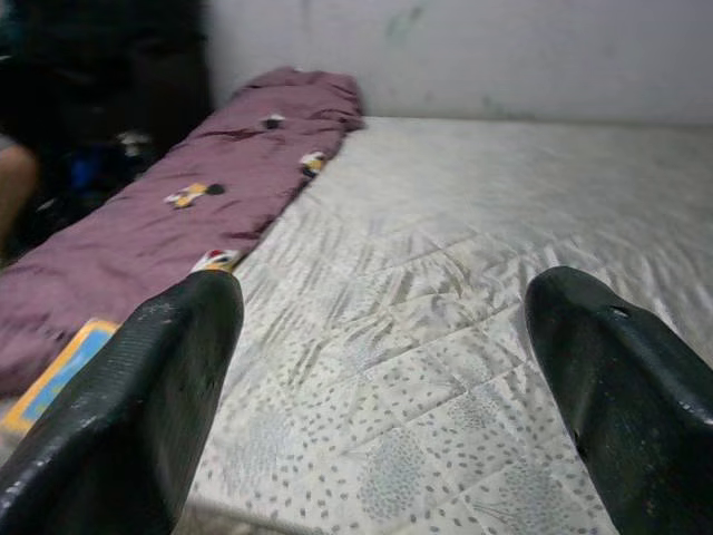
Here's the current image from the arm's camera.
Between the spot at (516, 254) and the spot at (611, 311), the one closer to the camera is the spot at (611, 311).
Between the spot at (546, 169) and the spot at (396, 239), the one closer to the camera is the spot at (396, 239).
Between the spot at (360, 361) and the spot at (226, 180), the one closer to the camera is the spot at (360, 361).
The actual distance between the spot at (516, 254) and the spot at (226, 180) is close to 656 millimeters.
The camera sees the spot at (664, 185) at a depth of 975 millimeters.
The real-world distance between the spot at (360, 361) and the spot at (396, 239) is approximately 308 millimeters.
